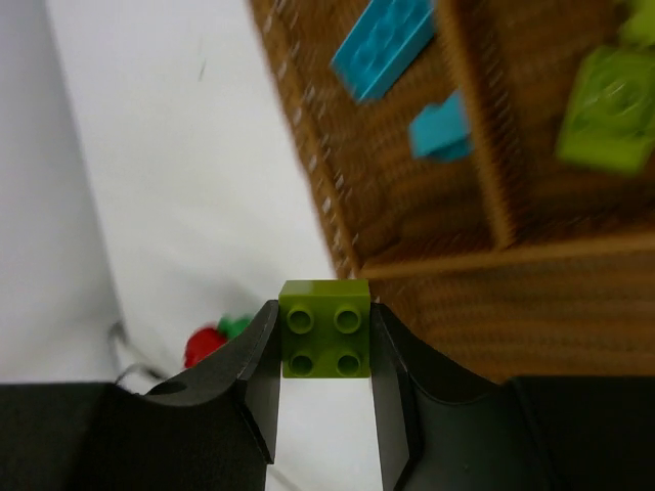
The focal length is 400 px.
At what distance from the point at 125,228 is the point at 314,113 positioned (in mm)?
481

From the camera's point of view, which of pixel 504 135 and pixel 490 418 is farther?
pixel 504 135

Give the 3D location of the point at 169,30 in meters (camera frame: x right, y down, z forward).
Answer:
(-0.159, -0.211, 0.381)

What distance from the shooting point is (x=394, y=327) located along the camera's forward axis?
11.3 centimetres

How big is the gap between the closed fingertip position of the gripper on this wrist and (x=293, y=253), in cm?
21.8

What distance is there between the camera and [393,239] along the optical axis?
0.877 feet

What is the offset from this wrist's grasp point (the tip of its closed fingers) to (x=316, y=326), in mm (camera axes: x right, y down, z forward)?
(-3, 5, -10)

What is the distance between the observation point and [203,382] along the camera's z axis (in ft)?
0.25

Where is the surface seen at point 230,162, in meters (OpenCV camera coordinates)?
(-0.099, -0.084, 0.382)

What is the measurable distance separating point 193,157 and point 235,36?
140 millimetres

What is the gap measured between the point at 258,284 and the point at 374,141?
0.21m

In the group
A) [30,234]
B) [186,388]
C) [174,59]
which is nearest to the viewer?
[186,388]

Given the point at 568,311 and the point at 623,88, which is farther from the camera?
the point at 568,311

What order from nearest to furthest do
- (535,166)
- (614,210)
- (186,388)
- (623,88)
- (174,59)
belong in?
1. (186,388)
2. (623,88)
3. (614,210)
4. (535,166)
5. (174,59)

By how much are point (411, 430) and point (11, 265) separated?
0.82 m

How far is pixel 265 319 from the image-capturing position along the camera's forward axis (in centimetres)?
12.1

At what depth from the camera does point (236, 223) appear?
1.335 ft

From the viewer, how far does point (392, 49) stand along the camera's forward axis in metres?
0.21

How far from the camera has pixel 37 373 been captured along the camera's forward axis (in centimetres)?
75.7

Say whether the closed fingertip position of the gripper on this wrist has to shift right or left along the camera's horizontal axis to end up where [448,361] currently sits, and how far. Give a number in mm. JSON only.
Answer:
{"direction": "right", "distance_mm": 28}

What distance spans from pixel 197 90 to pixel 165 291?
0.31 m

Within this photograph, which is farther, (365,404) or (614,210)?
(365,404)

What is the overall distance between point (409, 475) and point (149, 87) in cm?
47.4

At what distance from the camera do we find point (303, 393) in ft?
1.40

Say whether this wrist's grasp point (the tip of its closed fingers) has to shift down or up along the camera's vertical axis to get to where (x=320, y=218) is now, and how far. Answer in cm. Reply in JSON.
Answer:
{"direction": "up", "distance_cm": 4.1}

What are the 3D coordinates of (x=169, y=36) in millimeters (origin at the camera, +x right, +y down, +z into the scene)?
(-160, -207, 384)

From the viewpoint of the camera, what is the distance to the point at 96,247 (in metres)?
0.77
